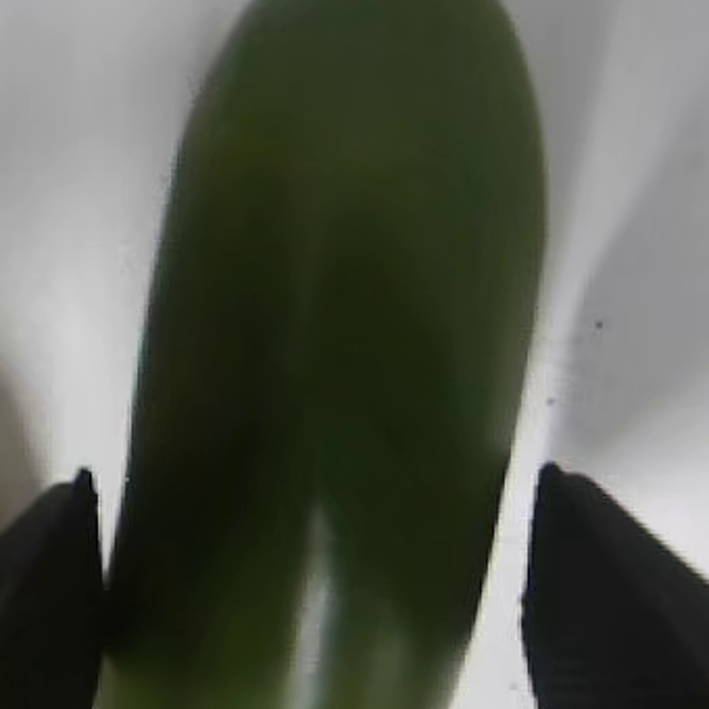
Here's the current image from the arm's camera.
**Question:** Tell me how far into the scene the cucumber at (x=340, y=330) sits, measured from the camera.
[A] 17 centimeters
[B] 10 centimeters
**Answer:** B

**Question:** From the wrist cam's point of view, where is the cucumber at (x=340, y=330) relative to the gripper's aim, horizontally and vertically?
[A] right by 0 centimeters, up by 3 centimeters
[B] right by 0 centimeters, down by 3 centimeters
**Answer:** A

